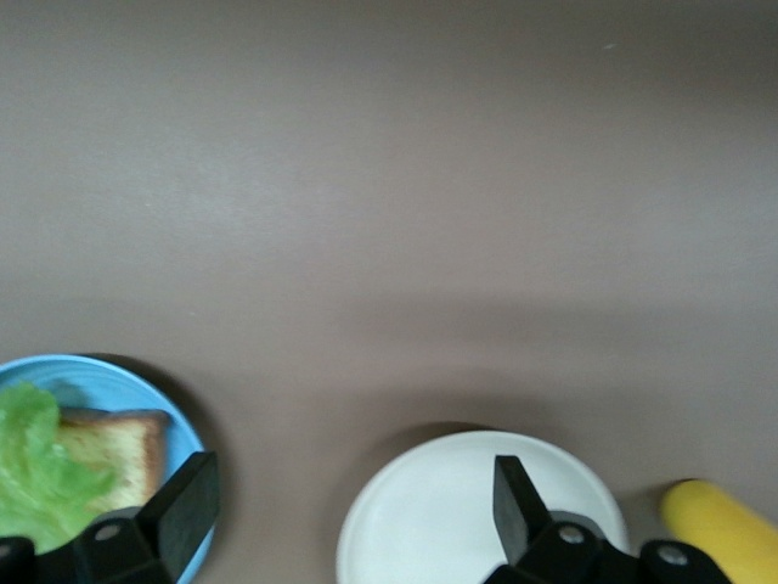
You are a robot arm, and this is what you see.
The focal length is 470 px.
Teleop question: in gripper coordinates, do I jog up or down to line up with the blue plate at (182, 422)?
It's down.
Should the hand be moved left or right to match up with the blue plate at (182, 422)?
The answer is left.
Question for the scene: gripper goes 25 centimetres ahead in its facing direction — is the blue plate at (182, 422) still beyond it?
no
